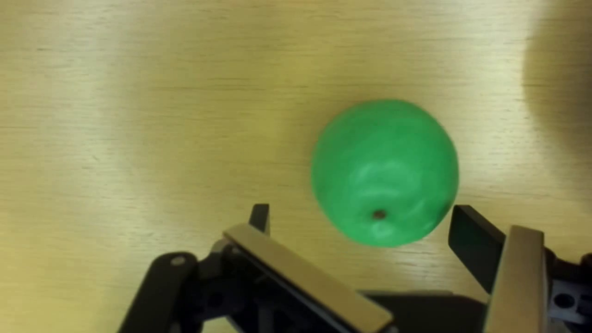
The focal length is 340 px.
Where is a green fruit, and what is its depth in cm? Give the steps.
Position in the image: (385, 163)
Edges: (311, 173), (458, 173)
Size in pixels = 458 − 311 = 147 px
Real size ≈ 7.4 cm
Distance = focal length × real size / size in pixels = 340 × 7.4 / 147 = 17.1 cm
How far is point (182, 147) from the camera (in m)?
0.246
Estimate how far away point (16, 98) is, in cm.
24.9
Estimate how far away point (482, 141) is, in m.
0.223
